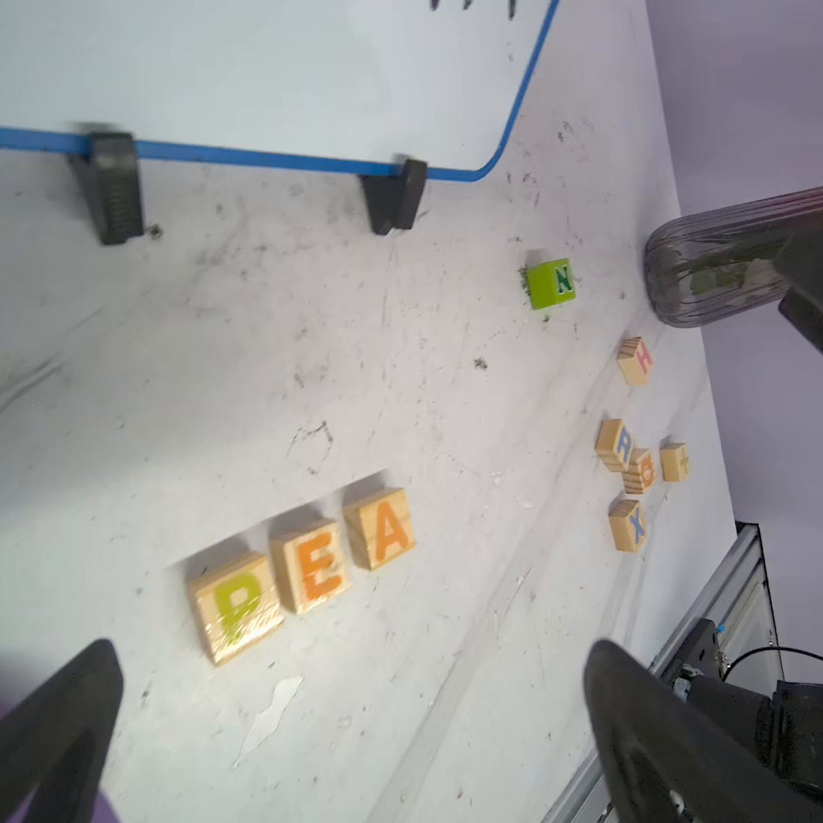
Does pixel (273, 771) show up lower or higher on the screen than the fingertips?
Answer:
lower
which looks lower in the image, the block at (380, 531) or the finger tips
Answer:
the finger tips
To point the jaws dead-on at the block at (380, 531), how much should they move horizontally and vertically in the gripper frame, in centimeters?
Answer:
1.0 centimeters right, 6.4 centimeters down
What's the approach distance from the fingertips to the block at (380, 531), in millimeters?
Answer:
112 millimeters
